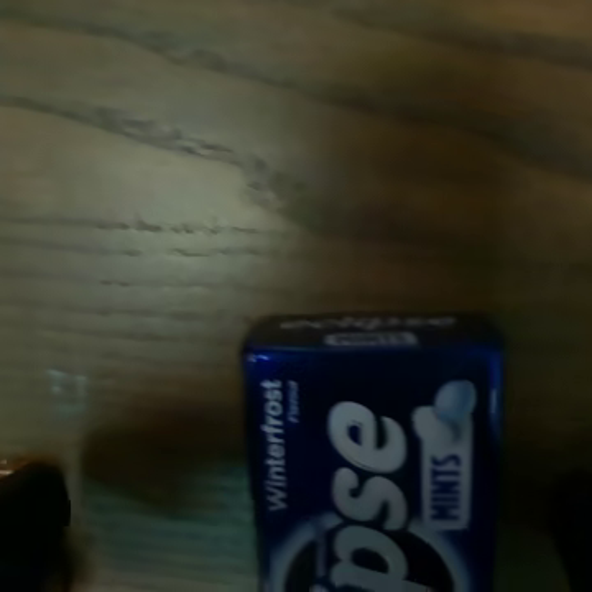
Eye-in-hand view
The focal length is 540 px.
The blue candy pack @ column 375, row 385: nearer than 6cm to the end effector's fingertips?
Yes
